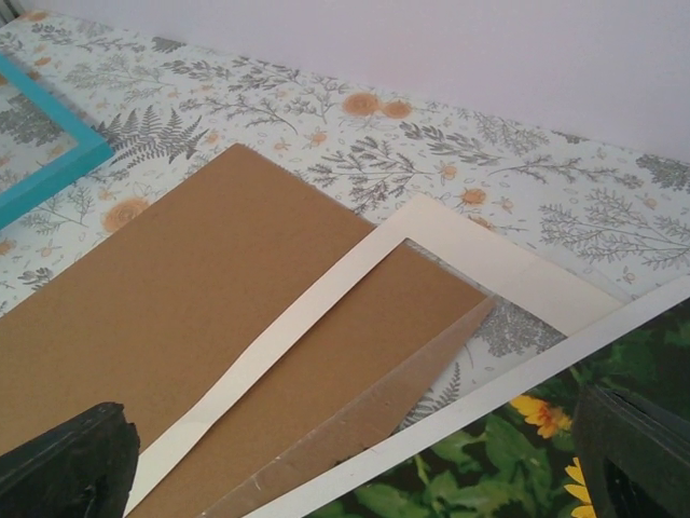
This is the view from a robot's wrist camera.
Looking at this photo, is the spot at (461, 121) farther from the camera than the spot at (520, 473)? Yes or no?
yes

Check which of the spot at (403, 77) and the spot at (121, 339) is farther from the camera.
the spot at (403, 77)

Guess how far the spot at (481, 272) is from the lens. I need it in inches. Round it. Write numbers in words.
fourteen inches

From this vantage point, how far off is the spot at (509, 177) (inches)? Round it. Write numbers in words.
sixteen inches

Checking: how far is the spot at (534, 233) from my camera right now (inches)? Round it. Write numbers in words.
fifteen inches

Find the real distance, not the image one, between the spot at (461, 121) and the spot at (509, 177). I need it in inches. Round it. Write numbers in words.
three inches

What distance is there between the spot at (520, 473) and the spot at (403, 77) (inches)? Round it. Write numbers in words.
fifteen inches

